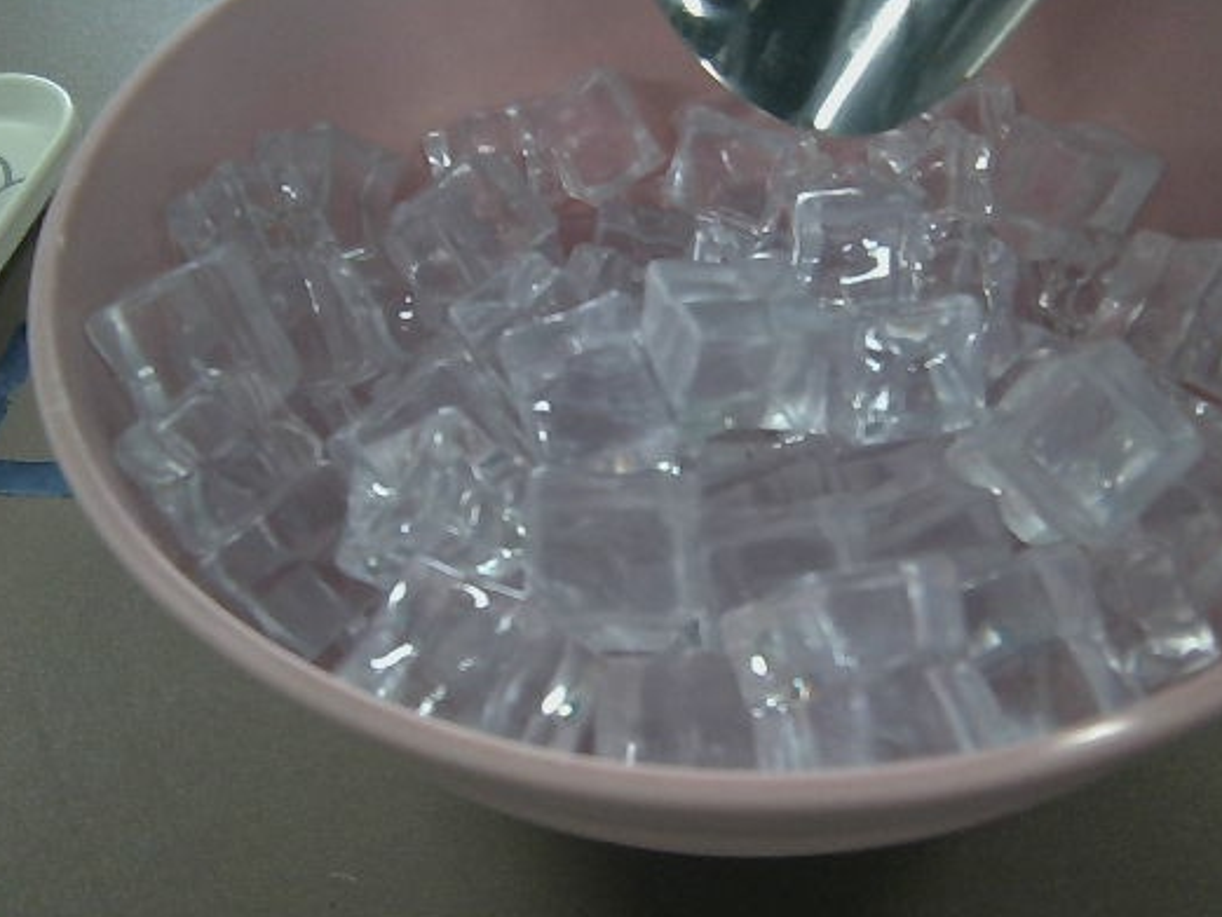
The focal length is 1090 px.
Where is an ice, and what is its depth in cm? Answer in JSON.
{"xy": [615, 580], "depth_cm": 13.9}
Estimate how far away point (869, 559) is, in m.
0.144
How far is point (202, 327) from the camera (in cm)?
16.3
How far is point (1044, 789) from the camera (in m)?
0.108
